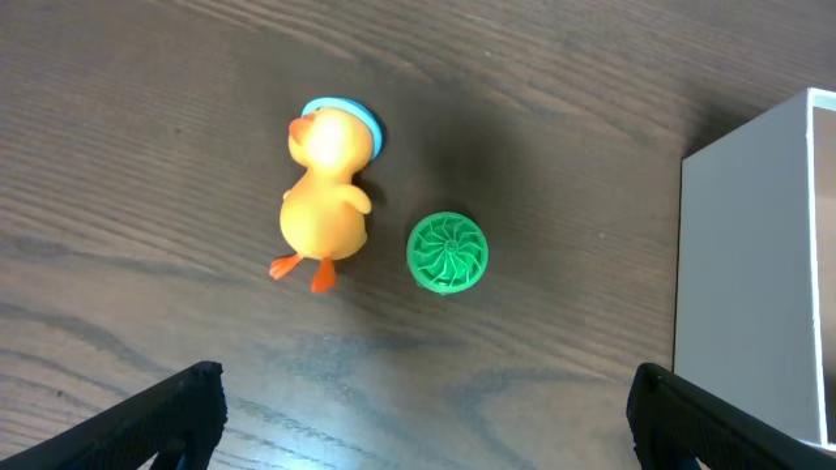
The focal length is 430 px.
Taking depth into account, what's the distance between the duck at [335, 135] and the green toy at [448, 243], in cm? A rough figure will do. They're about 10 centimeters apart.
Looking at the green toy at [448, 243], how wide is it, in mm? Roughly 51 millimeters.
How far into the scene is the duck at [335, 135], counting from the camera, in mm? The duck at [335, 135] sits about 255 millimeters away.
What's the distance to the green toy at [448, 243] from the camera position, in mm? Maybe 265 millimeters.
